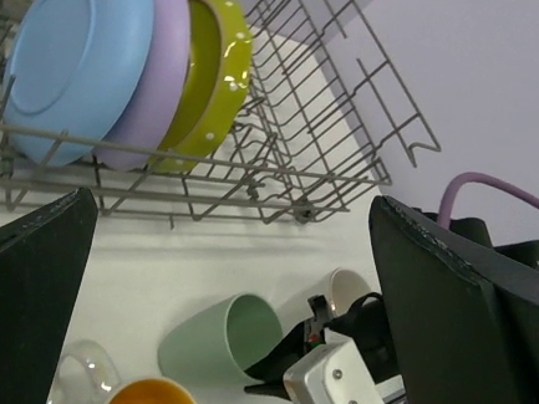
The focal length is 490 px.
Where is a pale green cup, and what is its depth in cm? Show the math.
Pixel: (210, 348)
Edge pixels: (220, 302), (220, 384)
Size in pixels = 384 - 302 = 82 px
Real size ≈ 6.9 cm
Distance from the camera = focal length * real size / size in pixels = 490 * 6.9 / 82 = 41.2 cm
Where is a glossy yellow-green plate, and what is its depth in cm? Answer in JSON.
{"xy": [217, 83], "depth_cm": 43.1}
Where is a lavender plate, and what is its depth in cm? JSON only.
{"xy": [142, 127], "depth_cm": 39.6}
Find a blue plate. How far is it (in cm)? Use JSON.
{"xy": [84, 36], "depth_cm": 38.7}
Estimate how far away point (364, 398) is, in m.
0.292
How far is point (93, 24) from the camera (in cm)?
38.3
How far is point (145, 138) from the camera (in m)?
0.402
